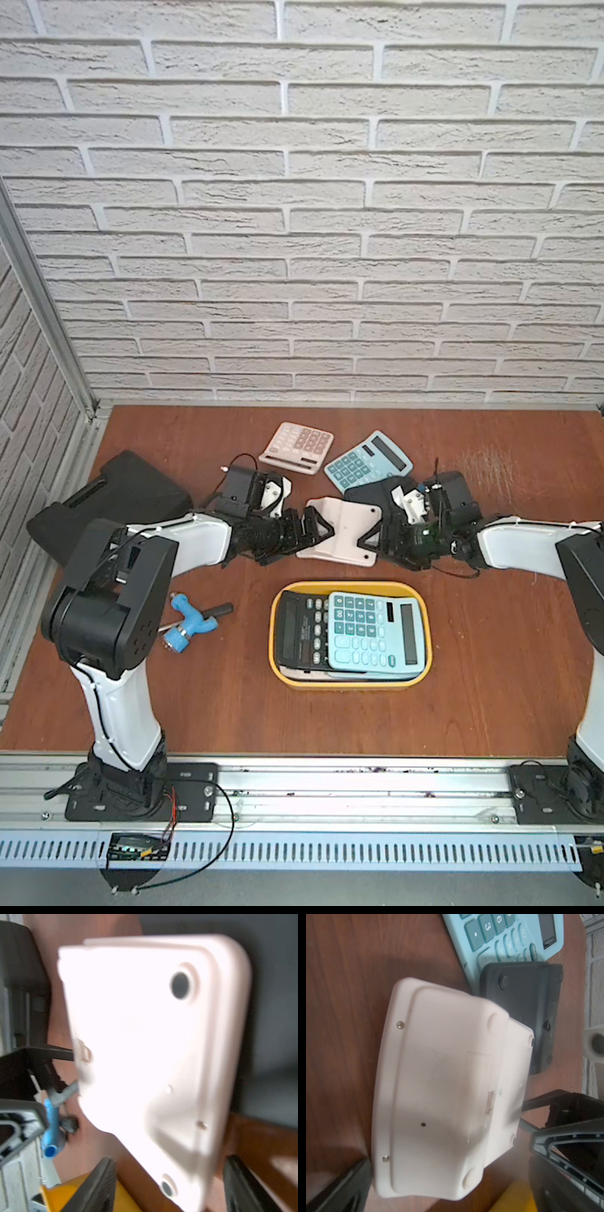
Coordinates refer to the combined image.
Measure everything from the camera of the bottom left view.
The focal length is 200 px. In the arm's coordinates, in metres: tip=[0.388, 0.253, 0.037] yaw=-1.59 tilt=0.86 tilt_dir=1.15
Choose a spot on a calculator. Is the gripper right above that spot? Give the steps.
Calculator: at (158, 1064)
Spot straight below the gripper: (179, 1163)
Gap right in the picture ≈ -0.007 m
Gap up in the picture ≈ 0.046 m
Picture right, in the arm's axes = (cos(yaw), sin(yaw)) = (cos(-1.59), sin(-1.59)) = (-0.019, -1.000)
Picture up, in the arm's axes = (-sin(yaw), cos(yaw)) = (1.000, -0.019)
Move = gap right × picture right + gap up × picture up = -0.007 × (-0.019, -1.000) + 0.046 × (1.000, -0.019) = (0.046, 0.006) m
New position = tip + move = (0.388, 0.253) + (0.046, 0.006) = (0.434, 0.259) m
Length of the move = √(0.046² + 0.006²) = 0.046 m
Lined up (within 0.02 m)? 0.046 ≥ 0.02, so no
